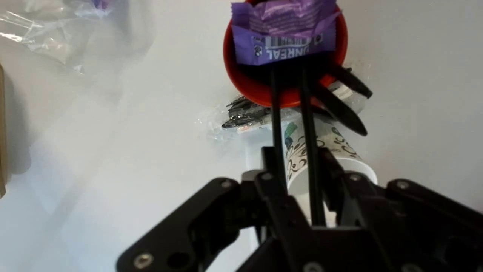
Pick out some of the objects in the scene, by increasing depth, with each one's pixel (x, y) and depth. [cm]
- purple snack wrapper: [269, 31], 17.8 cm
- black plastic utensil: [339, 110], 19.3 cm
- red cup: [259, 93], 21.6 cm
- clear plastic bag: [61, 31], 28.2 cm
- white patterned paper cup: [328, 136], 28.4 cm
- clear plastic bag: [220, 122], 35.0 cm

